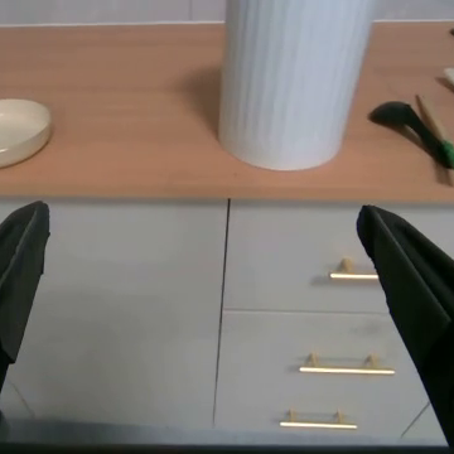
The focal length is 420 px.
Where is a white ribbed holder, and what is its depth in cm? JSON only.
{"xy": [296, 39], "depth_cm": 37.3}
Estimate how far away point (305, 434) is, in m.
0.97
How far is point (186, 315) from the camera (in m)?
0.67
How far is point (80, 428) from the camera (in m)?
0.98
